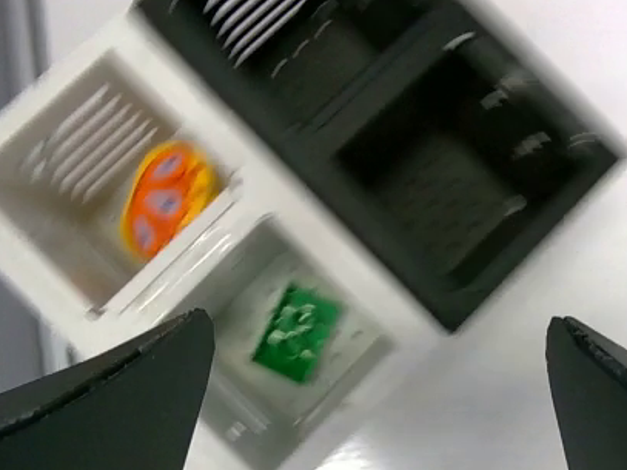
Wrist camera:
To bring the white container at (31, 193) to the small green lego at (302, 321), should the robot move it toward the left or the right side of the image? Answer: Right.
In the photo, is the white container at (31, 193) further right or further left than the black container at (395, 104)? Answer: Left.
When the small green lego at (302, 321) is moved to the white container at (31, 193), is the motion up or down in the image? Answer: Up.
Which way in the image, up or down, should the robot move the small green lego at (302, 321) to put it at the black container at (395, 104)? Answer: Up.
